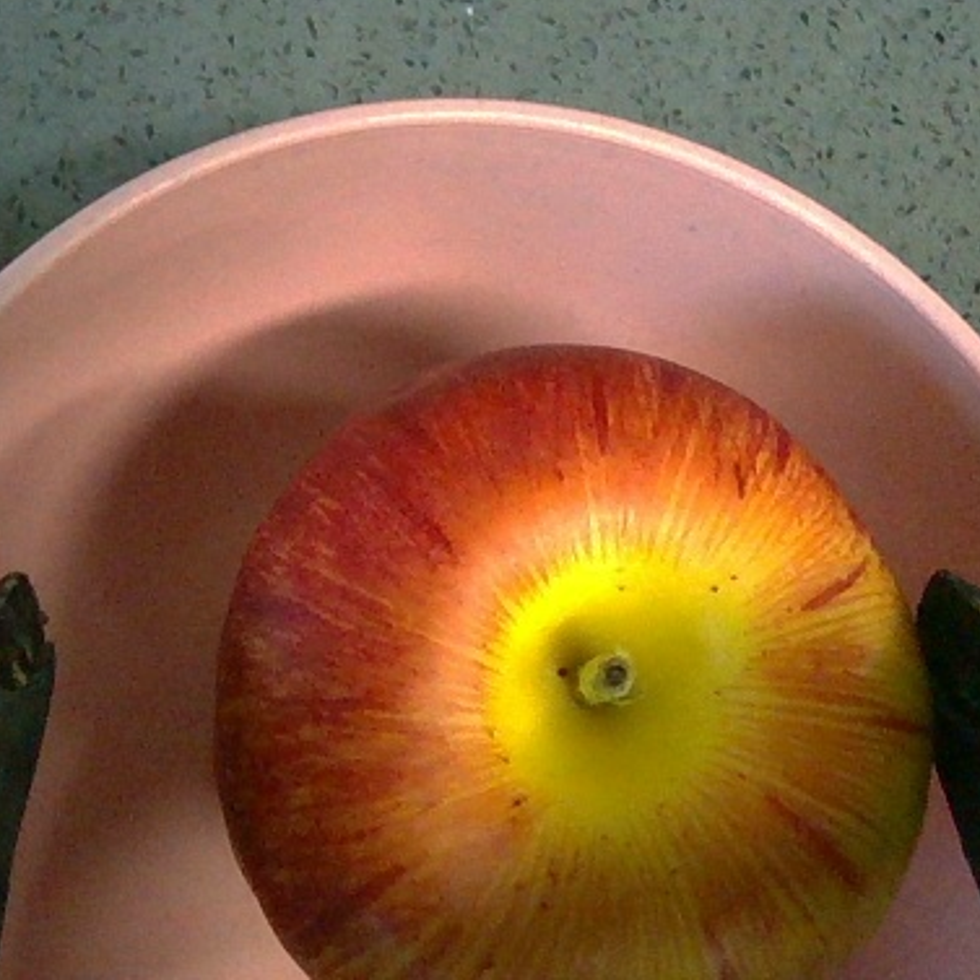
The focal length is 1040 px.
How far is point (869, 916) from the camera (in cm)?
8.5
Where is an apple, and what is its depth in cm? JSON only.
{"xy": [570, 679], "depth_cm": 8.6}
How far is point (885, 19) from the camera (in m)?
0.199
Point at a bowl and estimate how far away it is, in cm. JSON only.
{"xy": [92, 435], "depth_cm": 12.3}
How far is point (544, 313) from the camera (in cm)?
14.2
